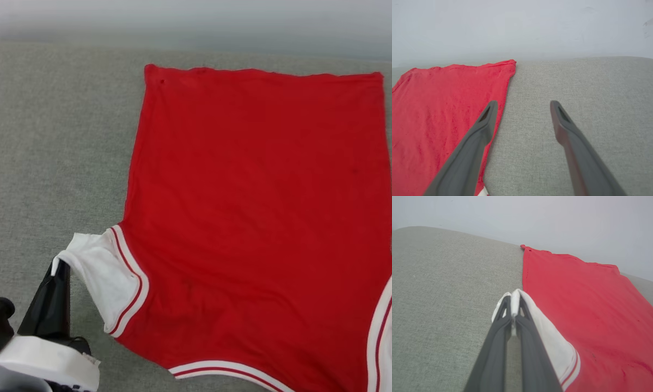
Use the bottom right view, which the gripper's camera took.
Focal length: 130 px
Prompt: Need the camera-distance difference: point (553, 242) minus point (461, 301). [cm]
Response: By about 38.4cm.

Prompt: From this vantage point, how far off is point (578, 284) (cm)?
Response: About 32.9cm.

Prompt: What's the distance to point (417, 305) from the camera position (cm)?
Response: 19.6cm, roughly.

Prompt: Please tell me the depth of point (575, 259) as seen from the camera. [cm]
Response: 43.3cm, roughly.

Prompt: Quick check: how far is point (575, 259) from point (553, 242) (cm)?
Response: I get 21.0cm.

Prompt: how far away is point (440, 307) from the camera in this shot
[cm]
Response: It's about 20.1cm away.

